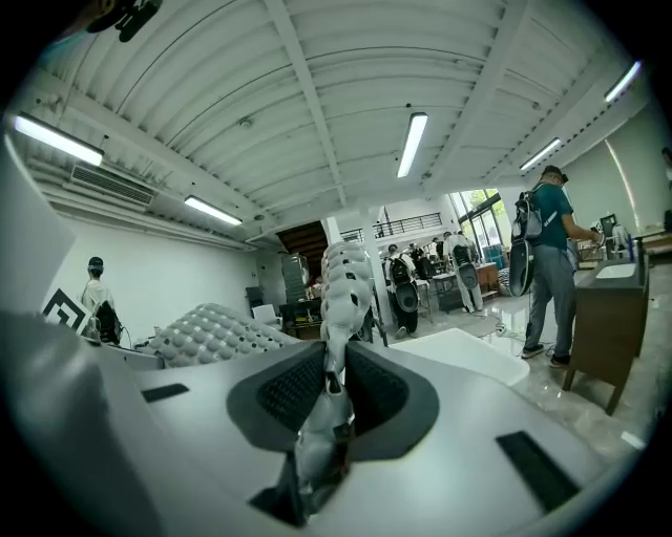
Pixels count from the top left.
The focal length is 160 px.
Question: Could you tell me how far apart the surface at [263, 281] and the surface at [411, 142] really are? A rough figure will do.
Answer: Around 491 cm.

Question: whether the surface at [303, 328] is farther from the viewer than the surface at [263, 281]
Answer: No.

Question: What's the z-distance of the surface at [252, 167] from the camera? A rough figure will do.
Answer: Around 182 cm.

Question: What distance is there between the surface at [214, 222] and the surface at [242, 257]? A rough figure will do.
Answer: Around 144 cm.

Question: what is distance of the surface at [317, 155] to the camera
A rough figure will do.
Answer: Around 193 cm.

